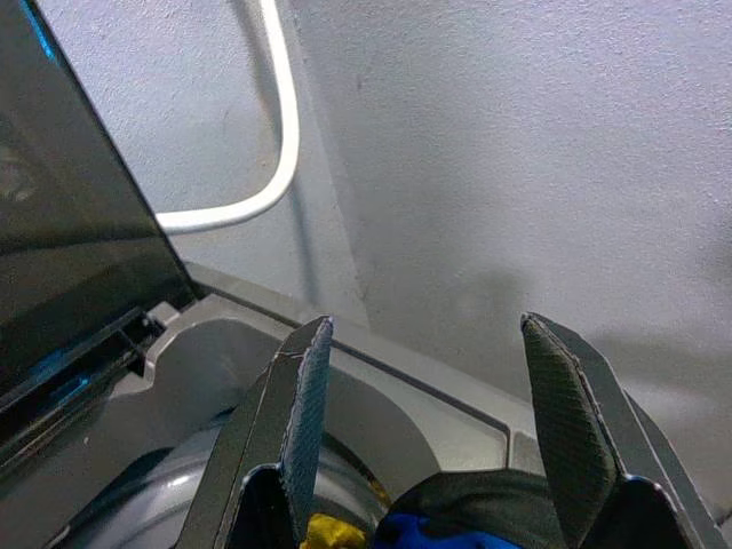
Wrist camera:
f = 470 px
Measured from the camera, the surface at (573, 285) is 0.57 m away.
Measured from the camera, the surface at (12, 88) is 0.26 m away.
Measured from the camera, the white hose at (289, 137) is 0.48 m away.
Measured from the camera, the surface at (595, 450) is 0.07 m away.
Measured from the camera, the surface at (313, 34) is 0.60 m away.
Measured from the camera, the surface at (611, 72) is 0.44 m away.
